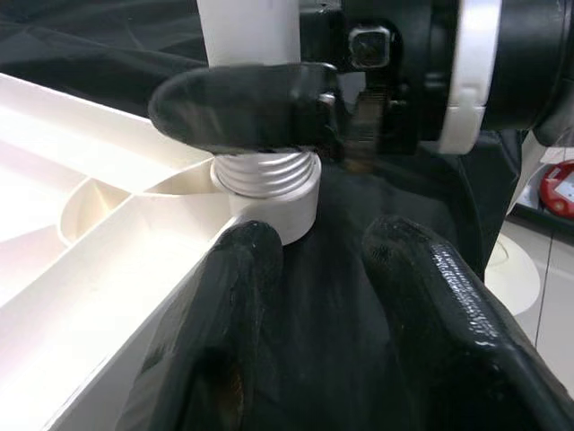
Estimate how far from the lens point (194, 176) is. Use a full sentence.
From the viewpoint of this photo, point (194, 176) is 17.0cm away.
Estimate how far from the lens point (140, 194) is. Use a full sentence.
From the viewpoint of this photo, point (140, 194) is 15.8cm away.
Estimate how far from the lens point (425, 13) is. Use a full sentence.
From the viewpoint of this photo, point (425, 13) is 9.5cm away.
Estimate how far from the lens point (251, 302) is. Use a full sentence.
From the viewpoint of this photo, point (251, 302) is 6.9cm away.
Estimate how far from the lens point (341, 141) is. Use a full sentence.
From the viewpoint of this photo, point (341, 141) is 10.3cm away.
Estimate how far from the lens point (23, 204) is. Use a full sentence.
From the viewpoint of this photo, point (23, 204) is 20.6cm away.
